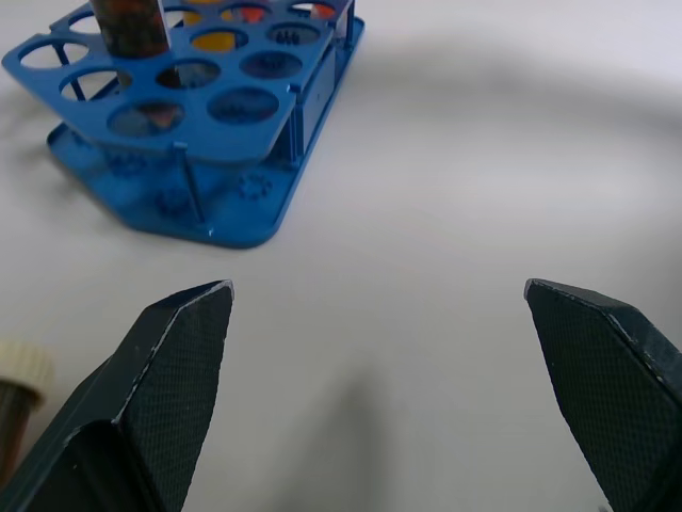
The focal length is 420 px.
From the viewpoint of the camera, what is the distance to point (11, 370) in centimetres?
11.3

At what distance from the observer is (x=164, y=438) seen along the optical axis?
0.212 ft

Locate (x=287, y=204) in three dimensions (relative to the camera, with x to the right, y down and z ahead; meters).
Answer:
(-0.026, -0.025, 0.195)

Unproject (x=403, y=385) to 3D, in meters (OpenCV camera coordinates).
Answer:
(0.020, 0.043, 0.142)

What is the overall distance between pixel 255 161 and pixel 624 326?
0.413ft

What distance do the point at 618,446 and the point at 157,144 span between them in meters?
0.161

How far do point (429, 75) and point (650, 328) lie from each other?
0.837 feet

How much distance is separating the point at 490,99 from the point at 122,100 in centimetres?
21.3

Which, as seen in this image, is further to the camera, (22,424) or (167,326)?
(22,424)

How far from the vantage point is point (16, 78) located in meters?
0.177

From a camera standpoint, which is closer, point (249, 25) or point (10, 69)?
point (10, 69)

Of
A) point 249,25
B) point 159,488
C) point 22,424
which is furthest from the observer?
point 249,25

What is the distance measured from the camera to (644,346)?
0.216 ft

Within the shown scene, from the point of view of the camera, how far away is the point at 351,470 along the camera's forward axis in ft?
0.408

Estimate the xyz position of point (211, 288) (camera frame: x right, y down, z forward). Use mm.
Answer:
(-28, 7, 91)

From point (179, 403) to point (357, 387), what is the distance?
0.080m

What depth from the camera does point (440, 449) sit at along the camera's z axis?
129 mm

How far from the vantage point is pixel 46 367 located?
0.125 meters

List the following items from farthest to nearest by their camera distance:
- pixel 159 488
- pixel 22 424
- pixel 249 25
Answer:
pixel 249 25
pixel 22 424
pixel 159 488

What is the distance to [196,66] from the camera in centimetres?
19.8

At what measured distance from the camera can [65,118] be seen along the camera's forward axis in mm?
162

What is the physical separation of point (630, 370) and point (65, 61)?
10.12 inches
